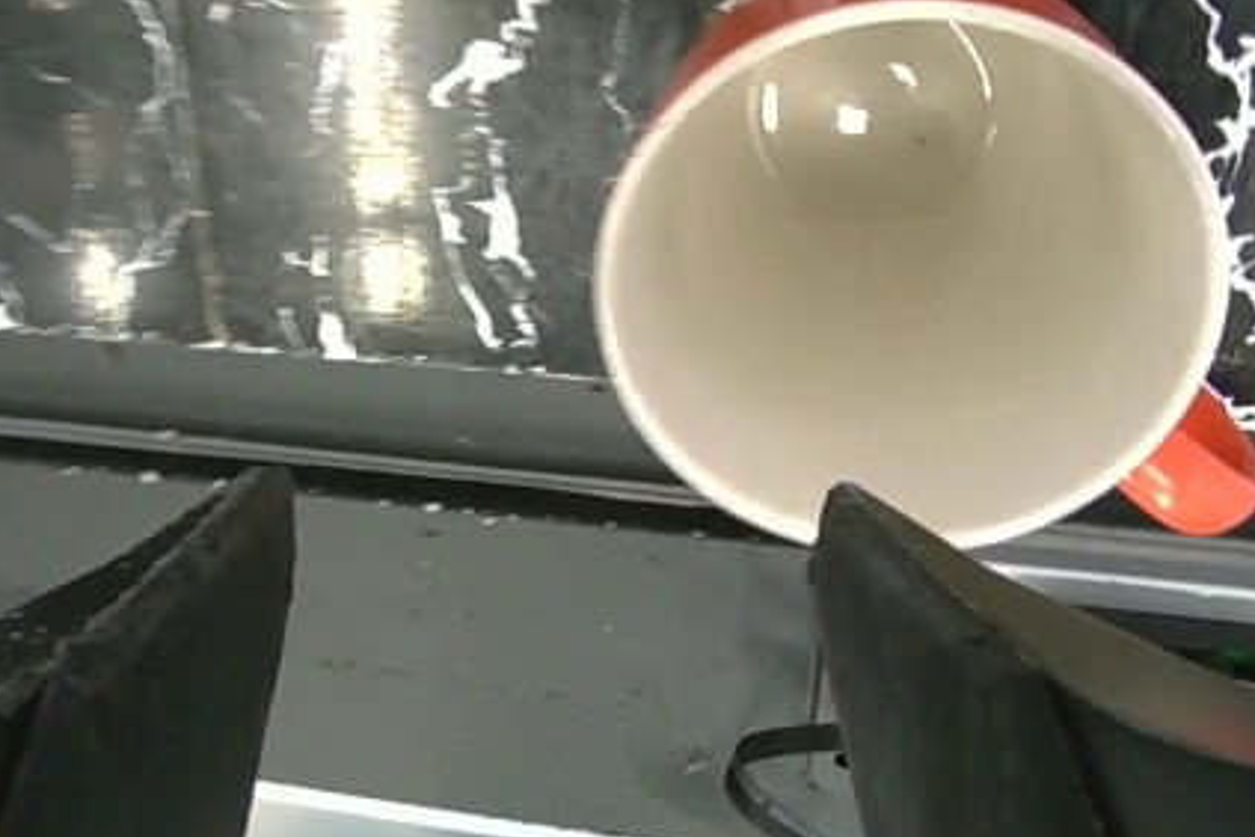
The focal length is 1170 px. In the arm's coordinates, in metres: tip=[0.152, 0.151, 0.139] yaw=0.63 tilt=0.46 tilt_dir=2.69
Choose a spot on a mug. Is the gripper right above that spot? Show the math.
Mug: pixel (918, 250)
Going straight down, the gripper lands at: (683, 191)
Offset right in the image ~ 0.052 m
Offset up in the image ~ -0.002 m
Image right, in the arm's axes = (cos(yaw), sin(yaw)) = (cos(0.63), sin(0.63)) = (0.808, 0.589)
Image up, in the arm's axes = (-sin(yaw), cos(yaw)) = (-0.589, 0.808)
Move = offset right * image right + offset up * image up = 0.052 * (0.808, 0.589) + (-0.002) * (-0.589, 0.808) = (0.043, 0.029) m
New position = tip + move = (0.152, 0.151) + (0.043, 0.029) = (0.195, 0.180) m
Length of the move = sqrt(0.043**2 + 0.029**2) = 0.052 m
Lined up (within 0.02 m)? 0.052 >= 0.02, so no
